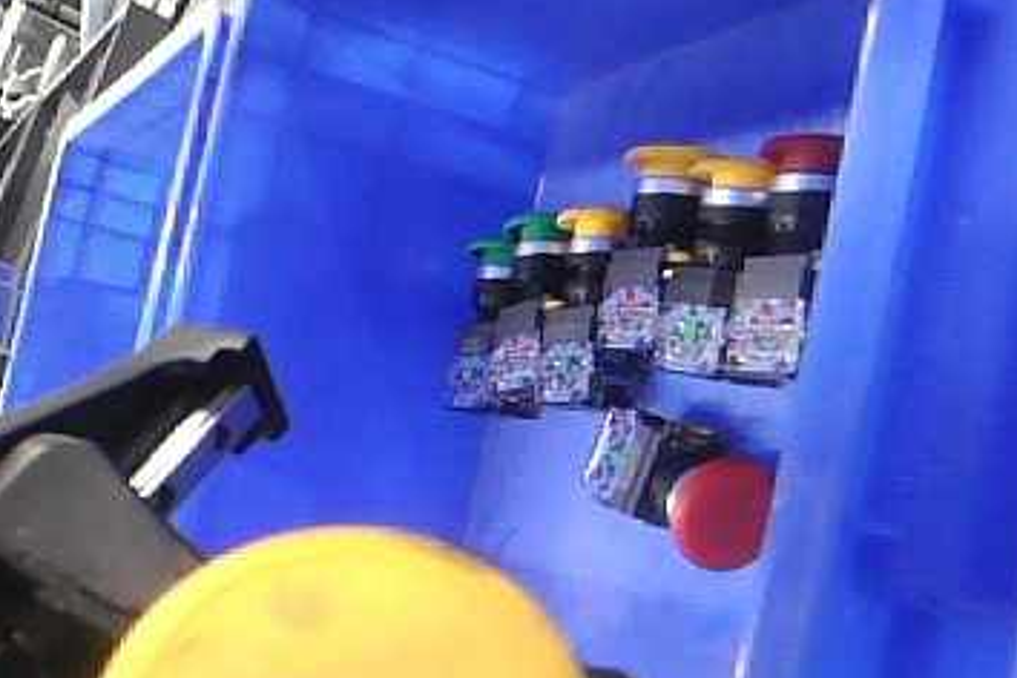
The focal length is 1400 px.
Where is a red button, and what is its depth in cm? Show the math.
Location: (722, 501)
Edge pixels: (708, 566), (730, 459)
Apparent size = √((730 − 708)² + (566 − 459)²) = 109 px
Real size ≈ 3.3 cm
Depth = focal length × real size ÷ apparent size = 1400 × 3.3 ÷ 109 = 42.4 cm
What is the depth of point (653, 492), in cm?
46.0
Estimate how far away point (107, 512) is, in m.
0.17
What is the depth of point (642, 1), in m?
0.50
